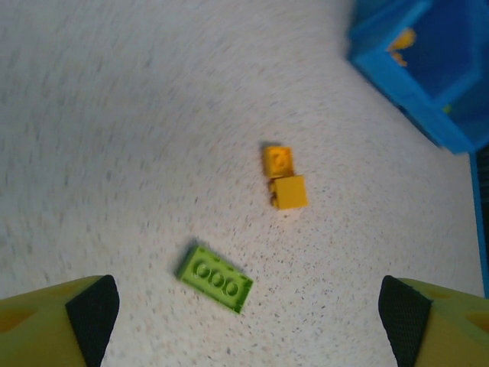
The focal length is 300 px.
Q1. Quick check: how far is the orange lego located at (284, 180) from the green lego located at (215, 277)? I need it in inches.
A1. That's roughly 4.5 inches.

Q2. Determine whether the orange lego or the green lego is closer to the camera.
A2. Looks like the green lego.

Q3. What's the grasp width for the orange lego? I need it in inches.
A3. It measures about 1.2 inches.

